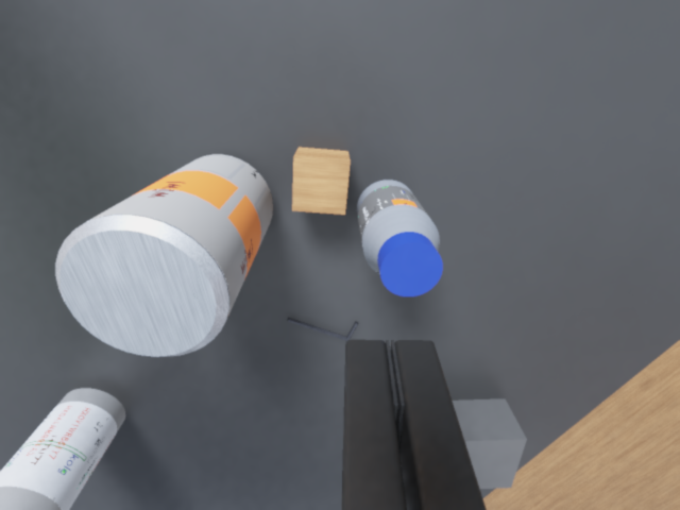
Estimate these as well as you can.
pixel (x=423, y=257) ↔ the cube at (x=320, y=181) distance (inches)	3.1
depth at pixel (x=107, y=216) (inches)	4.9
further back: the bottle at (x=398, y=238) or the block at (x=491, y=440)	block
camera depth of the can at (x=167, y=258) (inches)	5.0
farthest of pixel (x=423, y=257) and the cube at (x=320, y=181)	cube at (x=320, y=181)
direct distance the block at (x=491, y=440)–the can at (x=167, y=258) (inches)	11.9
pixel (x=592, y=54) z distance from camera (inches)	8.2
